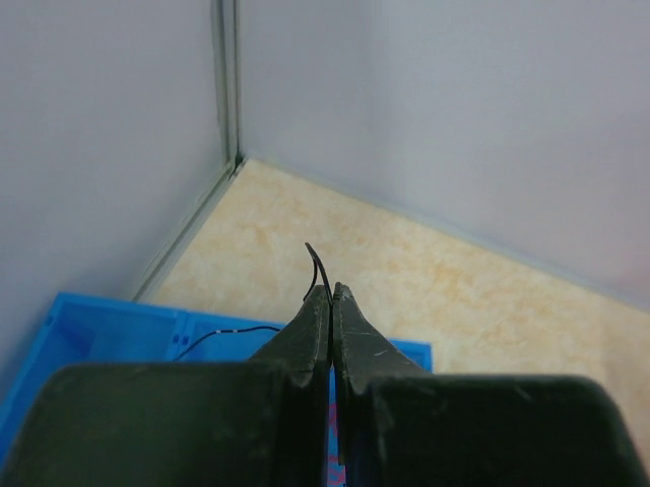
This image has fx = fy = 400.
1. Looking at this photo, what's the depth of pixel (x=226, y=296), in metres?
0.613
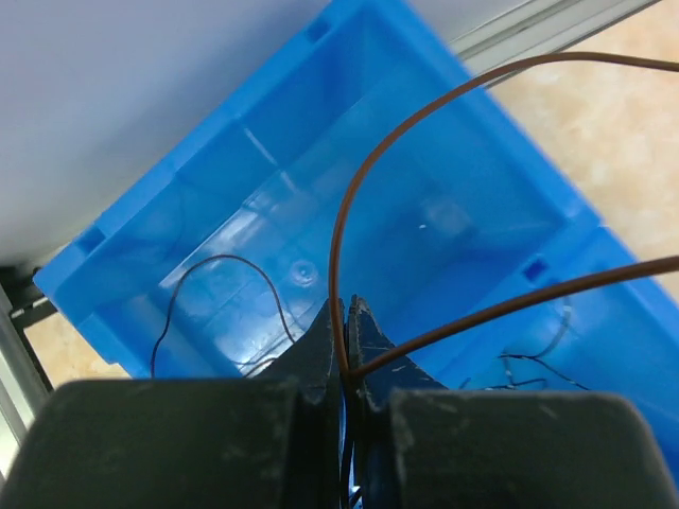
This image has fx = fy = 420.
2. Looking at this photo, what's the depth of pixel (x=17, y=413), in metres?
0.290
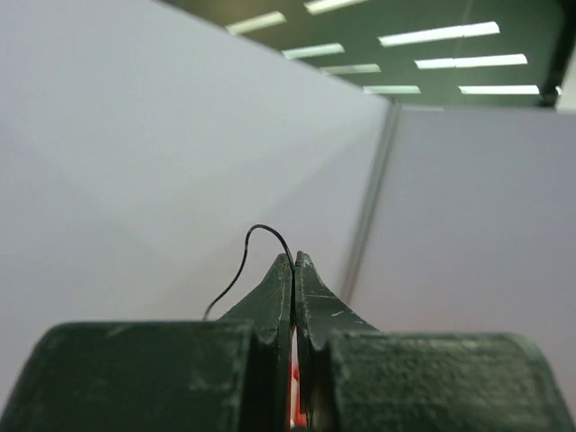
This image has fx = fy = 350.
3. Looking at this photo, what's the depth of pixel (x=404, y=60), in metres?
3.175
